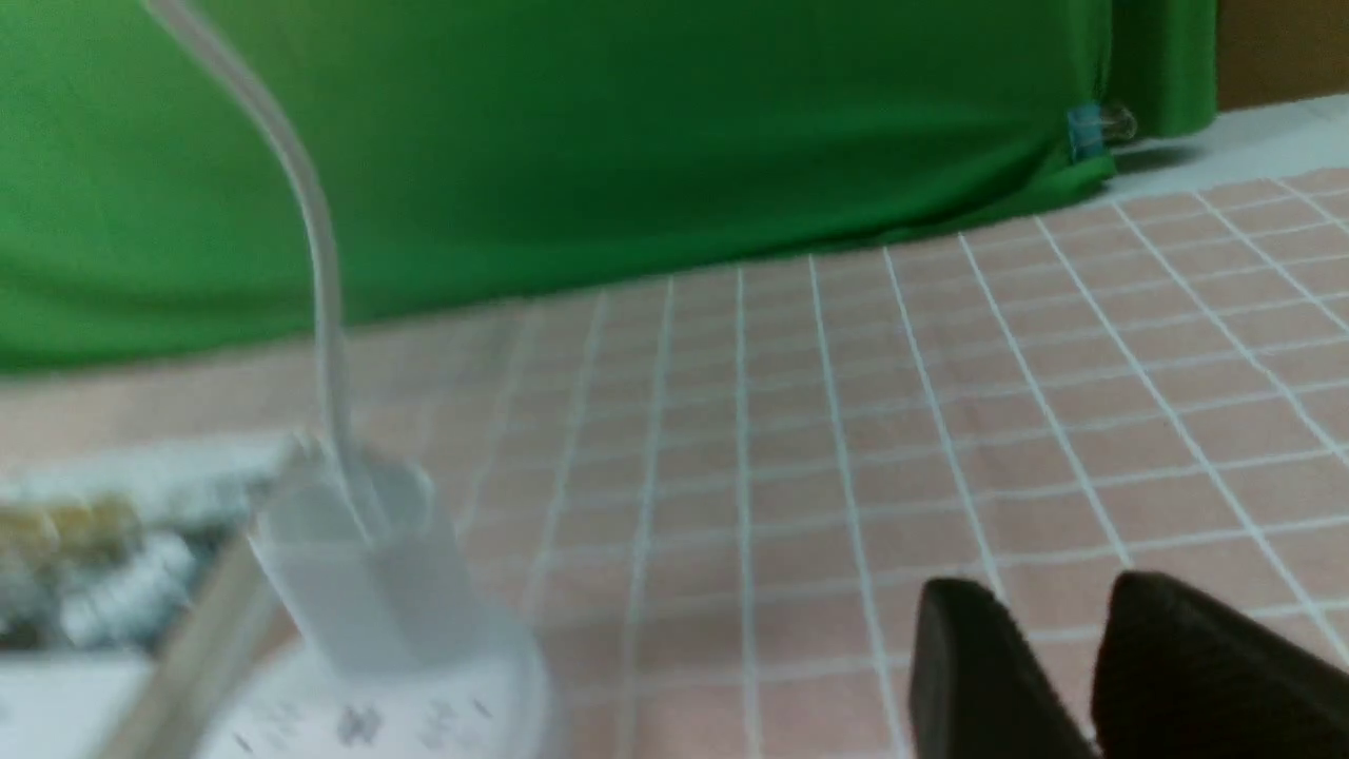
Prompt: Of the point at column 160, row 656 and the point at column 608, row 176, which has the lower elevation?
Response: point at column 160, row 656

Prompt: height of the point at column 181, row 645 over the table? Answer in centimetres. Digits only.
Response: 2.2

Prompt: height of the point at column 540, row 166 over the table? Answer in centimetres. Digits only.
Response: 9.9

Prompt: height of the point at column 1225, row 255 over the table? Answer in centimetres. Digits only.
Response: 0.0

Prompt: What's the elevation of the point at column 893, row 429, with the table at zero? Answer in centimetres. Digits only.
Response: 0.0

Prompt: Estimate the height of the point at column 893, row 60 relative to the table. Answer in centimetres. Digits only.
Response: 11.8

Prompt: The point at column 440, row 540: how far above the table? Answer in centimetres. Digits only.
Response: 7.6

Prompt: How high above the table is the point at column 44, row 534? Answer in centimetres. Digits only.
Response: 4.0

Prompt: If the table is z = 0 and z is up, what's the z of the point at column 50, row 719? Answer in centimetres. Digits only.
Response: 3.2

